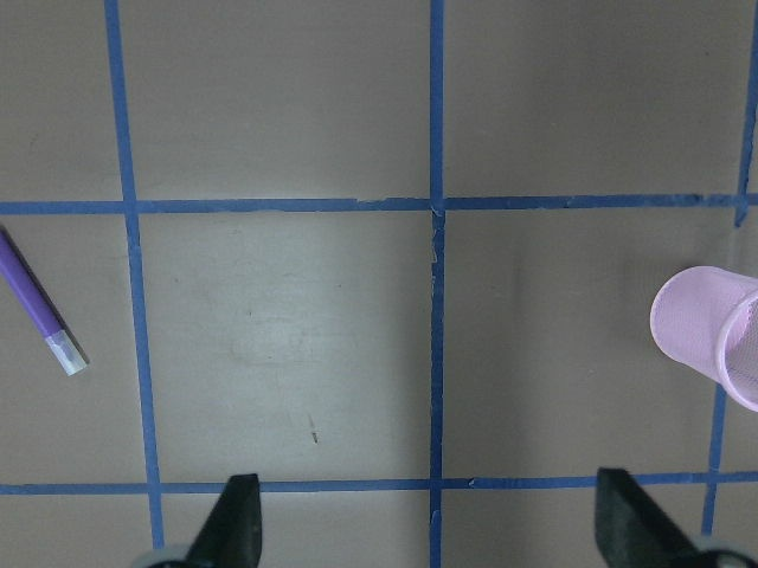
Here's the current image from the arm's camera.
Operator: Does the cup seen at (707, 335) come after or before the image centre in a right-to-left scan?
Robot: Before.
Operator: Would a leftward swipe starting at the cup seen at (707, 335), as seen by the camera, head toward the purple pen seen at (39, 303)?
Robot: Yes.
